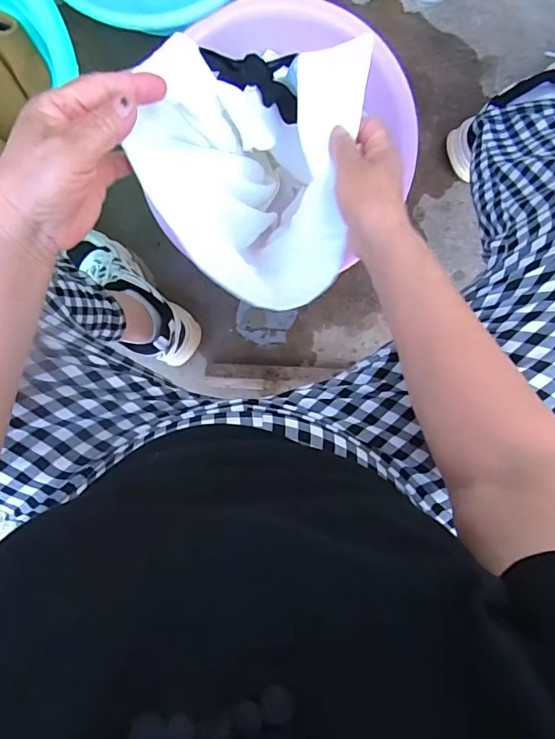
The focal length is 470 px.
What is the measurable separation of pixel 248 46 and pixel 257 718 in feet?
2.115

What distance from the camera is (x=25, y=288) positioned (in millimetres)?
291

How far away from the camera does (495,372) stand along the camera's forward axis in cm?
30.3

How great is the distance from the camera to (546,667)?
16.5cm

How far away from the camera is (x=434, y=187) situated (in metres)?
0.676

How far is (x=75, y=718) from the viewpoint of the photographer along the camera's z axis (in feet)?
0.495

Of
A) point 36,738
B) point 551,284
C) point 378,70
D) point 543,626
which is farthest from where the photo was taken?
point 378,70

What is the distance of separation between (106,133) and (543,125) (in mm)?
463

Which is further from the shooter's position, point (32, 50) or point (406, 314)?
point (32, 50)

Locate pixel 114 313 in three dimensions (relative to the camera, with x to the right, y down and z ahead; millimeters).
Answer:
(-193, -66, 559)

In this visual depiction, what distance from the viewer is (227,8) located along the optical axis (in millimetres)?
564

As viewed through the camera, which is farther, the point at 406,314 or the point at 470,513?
the point at 406,314

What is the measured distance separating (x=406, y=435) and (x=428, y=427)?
0.038 metres

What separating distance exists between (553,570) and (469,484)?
83mm

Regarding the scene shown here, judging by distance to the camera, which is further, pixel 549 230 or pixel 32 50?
pixel 32 50

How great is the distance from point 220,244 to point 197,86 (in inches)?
5.36

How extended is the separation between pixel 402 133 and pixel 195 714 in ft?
2.003

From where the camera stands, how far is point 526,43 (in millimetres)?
644

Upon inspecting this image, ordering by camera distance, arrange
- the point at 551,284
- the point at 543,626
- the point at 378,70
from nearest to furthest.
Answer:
1. the point at 543,626
2. the point at 551,284
3. the point at 378,70

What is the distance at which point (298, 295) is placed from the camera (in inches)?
17.97

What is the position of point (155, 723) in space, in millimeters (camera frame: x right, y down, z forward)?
(-39, 114, 151)

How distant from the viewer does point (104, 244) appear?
666mm

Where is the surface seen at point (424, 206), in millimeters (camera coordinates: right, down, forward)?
(211, -235, 678)
